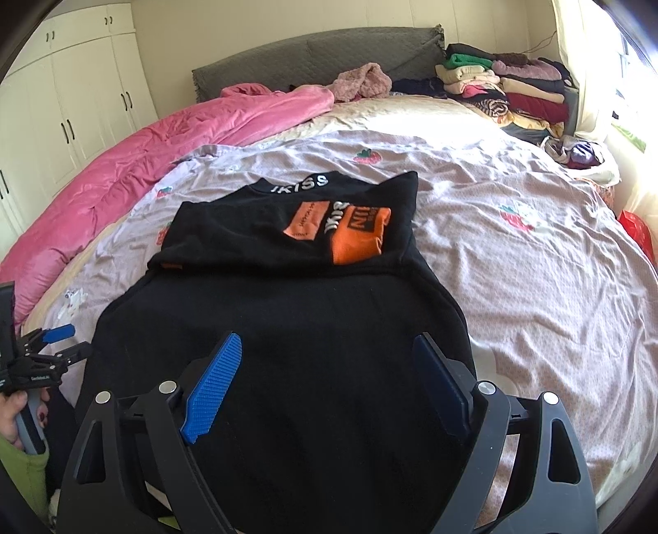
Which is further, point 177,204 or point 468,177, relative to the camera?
point 177,204

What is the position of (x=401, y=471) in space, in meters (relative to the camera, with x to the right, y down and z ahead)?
(0.048, 0.131, 0.119)

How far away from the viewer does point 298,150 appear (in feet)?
1.716

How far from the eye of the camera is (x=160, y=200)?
0.543 meters

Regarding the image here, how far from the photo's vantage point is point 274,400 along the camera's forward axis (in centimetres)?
16.6

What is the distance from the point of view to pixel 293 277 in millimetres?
251

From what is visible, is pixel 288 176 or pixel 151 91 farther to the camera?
pixel 151 91

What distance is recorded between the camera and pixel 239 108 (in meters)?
0.854

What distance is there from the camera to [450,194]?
1.046ft

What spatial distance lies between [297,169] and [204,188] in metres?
0.217

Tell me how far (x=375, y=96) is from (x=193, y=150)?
3.979 feet

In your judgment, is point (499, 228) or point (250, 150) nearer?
point (499, 228)

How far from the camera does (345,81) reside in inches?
51.30

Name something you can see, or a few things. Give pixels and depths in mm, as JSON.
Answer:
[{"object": "bedsheet", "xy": [514, 288], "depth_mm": 192}]

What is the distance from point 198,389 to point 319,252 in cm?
19.9

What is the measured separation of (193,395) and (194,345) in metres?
0.162

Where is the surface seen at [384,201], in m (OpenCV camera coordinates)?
(0.071, -0.085, 0.302)

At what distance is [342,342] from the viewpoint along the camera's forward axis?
0.621 feet
